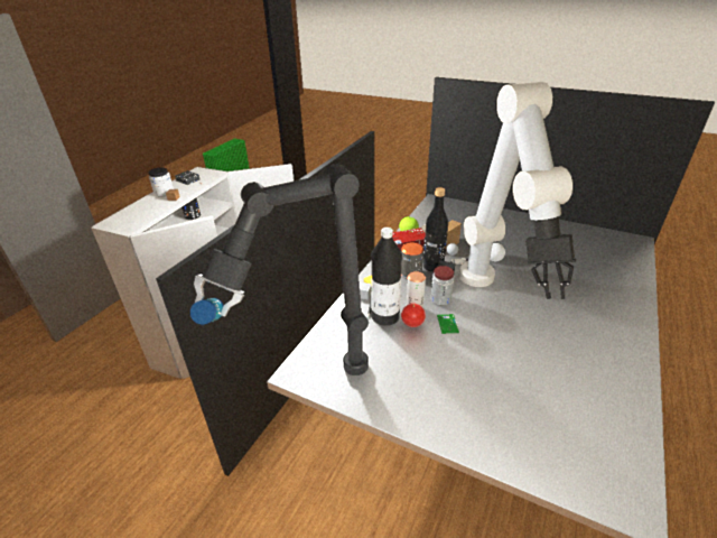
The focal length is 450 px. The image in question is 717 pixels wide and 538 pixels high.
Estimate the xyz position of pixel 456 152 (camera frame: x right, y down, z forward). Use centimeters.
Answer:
(42.4, -50.2, 193.4)

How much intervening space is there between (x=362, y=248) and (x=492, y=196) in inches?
41.67

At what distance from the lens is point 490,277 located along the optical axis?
4.921 feet

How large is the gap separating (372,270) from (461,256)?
1.709 ft

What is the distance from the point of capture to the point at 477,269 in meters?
1.498

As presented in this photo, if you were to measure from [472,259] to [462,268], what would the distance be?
2.52 inches

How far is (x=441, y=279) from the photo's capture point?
137.8 centimetres

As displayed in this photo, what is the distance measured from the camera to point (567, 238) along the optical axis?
3.492ft

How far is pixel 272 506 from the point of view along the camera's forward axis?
1593 mm

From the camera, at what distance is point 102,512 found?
158.6 centimetres

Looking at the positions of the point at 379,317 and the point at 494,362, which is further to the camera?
the point at 379,317

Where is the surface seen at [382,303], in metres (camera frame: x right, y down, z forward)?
(0.071, 0.101, 1.316)

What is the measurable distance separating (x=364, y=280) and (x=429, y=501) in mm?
826

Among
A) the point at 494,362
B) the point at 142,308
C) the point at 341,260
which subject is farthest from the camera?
the point at 142,308

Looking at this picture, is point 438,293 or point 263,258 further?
point 263,258

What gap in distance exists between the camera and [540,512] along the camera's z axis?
1555mm

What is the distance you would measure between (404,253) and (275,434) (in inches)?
37.05

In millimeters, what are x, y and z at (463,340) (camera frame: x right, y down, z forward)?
(307, 208, 1309)

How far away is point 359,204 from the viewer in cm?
212.8

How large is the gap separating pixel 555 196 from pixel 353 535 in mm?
1257

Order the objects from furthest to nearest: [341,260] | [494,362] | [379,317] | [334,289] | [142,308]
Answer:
[334,289] → [142,308] → [379,317] → [494,362] → [341,260]

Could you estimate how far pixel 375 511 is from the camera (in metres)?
1.569
